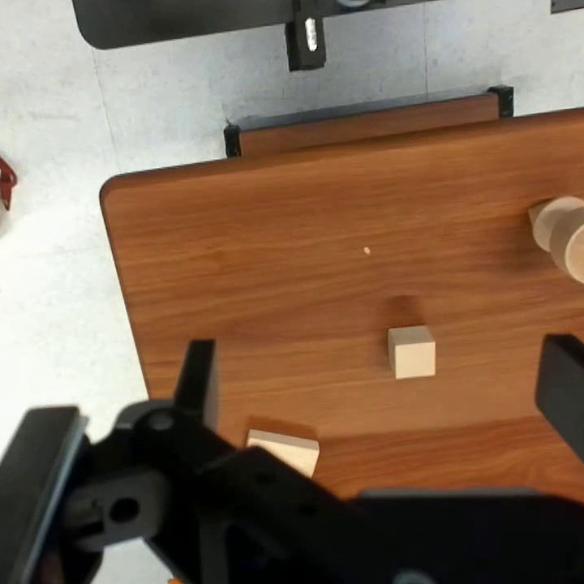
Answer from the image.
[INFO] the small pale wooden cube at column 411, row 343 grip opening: 35 millimetres.
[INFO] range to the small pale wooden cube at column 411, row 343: 459 millimetres.
